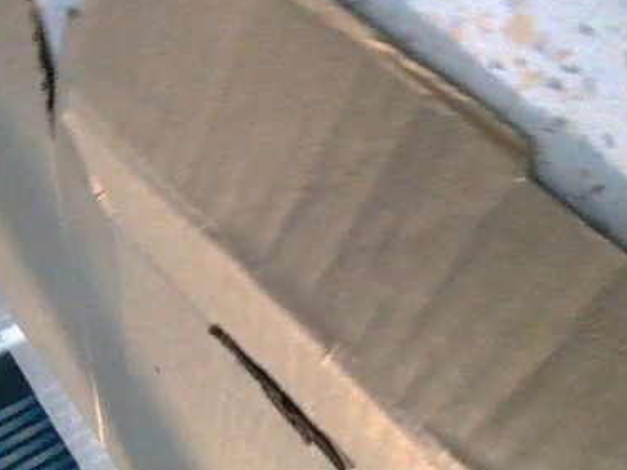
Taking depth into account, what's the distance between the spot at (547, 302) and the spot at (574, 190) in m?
0.018

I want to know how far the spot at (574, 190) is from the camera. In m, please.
0.096

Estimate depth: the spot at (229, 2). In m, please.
0.127

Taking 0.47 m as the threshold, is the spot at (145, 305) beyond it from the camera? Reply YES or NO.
NO

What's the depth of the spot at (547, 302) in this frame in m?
0.102

